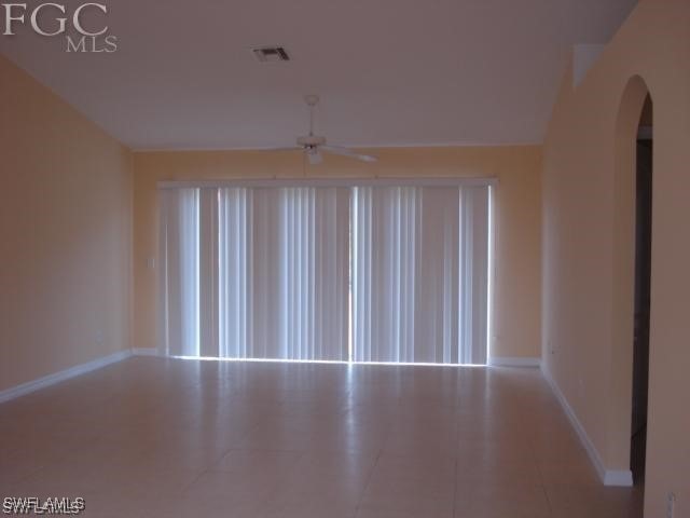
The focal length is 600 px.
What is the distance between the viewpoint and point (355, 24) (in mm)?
4613

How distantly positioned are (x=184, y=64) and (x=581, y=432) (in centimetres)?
448

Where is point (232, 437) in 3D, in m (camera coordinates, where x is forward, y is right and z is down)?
(4.48, -0.84, 1.33)

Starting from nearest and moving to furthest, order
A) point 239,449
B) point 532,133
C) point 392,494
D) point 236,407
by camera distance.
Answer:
point 392,494 < point 239,449 < point 236,407 < point 532,133

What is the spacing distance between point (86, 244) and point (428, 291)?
4.01m

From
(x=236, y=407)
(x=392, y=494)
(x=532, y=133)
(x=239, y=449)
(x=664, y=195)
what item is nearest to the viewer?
(x=664, y=195)

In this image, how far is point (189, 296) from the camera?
25.5 feet

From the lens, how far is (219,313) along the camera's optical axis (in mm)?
7684

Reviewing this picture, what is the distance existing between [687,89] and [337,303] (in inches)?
217

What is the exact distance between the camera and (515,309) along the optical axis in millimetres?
7285

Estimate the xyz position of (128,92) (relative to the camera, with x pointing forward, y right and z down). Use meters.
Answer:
(6.07, -2.19, -1.69)

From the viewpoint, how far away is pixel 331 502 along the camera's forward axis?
11.0 feet

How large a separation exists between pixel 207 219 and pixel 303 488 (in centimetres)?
476

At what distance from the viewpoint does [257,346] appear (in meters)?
7.62

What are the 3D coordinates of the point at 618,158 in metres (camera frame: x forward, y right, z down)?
(3.45, 1.57, -0.58)

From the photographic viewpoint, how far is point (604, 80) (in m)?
3.75

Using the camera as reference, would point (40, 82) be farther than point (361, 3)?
Yes

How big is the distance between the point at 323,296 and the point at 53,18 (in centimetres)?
415

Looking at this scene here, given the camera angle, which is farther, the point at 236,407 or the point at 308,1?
the point at 236,407

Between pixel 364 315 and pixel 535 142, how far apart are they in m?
2.92

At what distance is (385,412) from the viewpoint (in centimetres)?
521

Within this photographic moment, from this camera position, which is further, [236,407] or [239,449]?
[236,407]

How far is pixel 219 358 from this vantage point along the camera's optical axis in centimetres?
769
